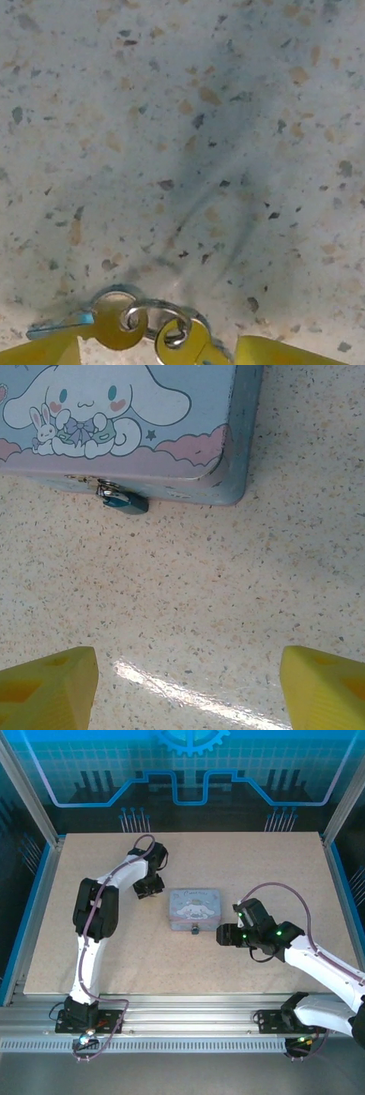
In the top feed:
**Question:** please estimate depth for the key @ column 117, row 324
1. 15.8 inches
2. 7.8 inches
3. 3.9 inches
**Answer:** 3. 3.9 inches

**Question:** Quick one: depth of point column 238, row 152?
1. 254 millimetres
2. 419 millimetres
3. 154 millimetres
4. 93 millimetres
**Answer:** 4. 93 millimetres

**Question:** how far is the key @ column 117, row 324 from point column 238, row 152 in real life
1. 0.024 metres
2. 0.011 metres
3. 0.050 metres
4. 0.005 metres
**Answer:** 3. 0.050 metres

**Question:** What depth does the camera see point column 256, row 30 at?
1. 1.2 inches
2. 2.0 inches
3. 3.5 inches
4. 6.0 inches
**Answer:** 3. 3.5 inches

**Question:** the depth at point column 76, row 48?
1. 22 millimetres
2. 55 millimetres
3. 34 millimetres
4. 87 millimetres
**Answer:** 4. 87 millimetres

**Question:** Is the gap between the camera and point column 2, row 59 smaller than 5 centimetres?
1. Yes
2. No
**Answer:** 2. No

